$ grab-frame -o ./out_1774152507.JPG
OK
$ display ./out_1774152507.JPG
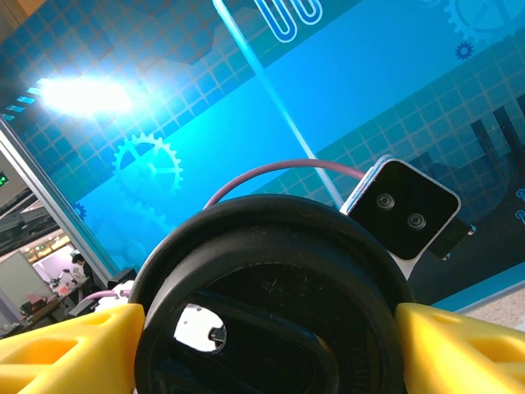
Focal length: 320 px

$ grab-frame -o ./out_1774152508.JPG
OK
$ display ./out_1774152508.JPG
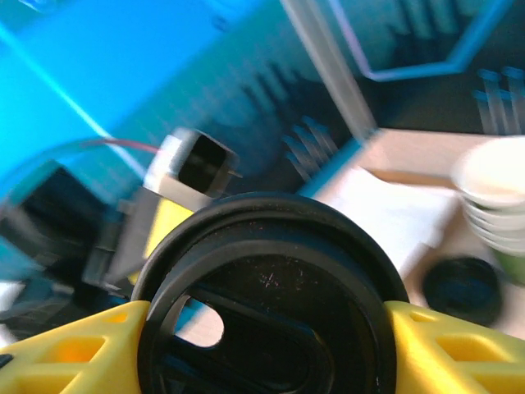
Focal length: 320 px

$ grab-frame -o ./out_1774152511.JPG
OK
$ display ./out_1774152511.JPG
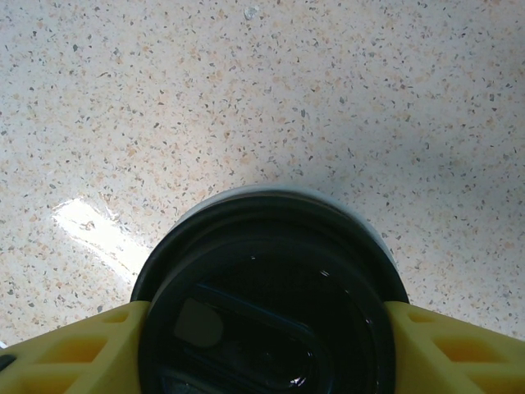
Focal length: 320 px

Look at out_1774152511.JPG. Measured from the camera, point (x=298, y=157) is 212 mm away.
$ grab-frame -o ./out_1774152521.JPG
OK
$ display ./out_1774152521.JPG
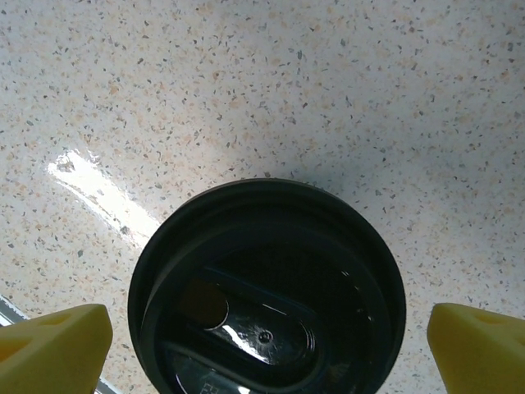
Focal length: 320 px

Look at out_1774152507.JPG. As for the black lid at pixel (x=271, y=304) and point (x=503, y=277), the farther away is point (x=503, y=277).
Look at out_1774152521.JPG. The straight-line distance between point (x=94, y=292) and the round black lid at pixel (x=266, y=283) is 181 mm.
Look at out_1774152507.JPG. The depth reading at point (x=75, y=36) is 636 mm.
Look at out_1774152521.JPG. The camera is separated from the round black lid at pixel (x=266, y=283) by 88 mm.
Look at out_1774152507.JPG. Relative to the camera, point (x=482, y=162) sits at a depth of 614 mm.
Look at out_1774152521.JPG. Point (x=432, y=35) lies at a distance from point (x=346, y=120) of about 70 mm.
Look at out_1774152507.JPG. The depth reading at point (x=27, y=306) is 2500 mm.
